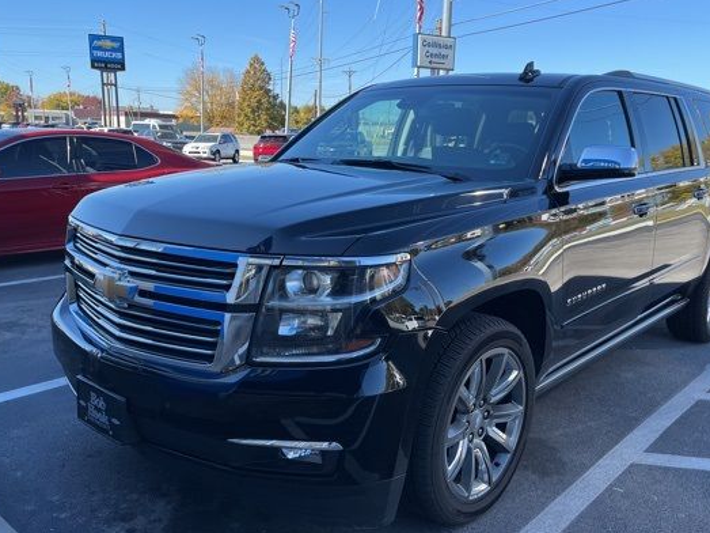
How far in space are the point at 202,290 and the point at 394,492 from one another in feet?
3.26

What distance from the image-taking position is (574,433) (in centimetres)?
399

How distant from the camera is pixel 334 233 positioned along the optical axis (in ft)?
8.06

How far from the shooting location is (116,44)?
42581 mm

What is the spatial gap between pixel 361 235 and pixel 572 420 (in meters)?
2.36

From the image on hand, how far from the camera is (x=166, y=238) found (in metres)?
2.56

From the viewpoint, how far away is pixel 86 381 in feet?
9.26

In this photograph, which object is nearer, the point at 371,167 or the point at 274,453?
the point at 274,453

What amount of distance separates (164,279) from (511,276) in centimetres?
141

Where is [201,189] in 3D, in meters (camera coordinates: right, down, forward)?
(-0.65, -0.33, 3.00)

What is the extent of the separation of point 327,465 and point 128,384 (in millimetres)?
808

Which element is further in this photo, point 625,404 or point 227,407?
point 625,404

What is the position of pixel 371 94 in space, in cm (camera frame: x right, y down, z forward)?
(11, -113, 459)

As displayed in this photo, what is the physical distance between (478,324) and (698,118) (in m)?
3.42

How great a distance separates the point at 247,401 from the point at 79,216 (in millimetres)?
1372

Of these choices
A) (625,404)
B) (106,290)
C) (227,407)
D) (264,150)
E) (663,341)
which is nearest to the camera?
(227,407)

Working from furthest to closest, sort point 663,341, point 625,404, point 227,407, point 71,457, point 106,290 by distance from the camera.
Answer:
point 663,341
point 625,404
point 71,457
point 106,290
point 227,407

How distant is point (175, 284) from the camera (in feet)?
8.27

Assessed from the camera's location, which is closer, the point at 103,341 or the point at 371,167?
the point at 103,341

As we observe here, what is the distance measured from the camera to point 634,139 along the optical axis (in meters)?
4.24

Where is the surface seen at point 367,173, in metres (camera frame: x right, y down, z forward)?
(0.06, -0.46, 3.47)

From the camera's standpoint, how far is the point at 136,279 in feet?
8.68

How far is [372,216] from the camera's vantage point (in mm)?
2597
